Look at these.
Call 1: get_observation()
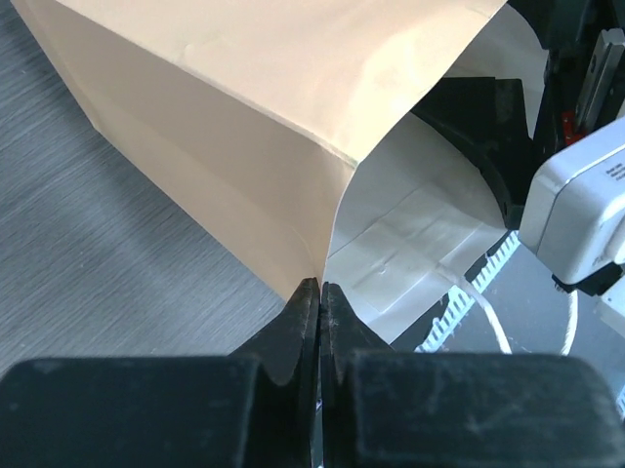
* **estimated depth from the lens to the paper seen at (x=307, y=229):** 0.132 metres
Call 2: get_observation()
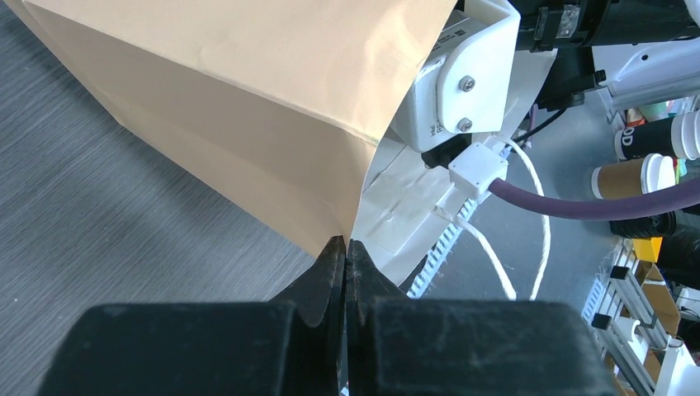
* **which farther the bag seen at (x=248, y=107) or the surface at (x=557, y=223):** The surface at (x=557, y=223)
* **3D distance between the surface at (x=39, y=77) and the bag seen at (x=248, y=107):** 0.255 metres
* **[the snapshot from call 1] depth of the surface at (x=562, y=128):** 0.171 metres
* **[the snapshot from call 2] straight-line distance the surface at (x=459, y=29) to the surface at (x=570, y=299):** 0.655 metres
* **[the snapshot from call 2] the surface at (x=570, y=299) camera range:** 0.627 metres
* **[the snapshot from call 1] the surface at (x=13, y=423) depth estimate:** 0.031 metres
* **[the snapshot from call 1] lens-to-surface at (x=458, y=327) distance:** 0.477 metres
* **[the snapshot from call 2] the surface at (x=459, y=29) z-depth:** 0.130 metres
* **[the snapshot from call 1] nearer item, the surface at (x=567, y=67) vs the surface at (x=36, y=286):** The surface at (x=567, y=67)
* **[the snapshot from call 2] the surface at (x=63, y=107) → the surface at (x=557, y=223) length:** 0.678 metres
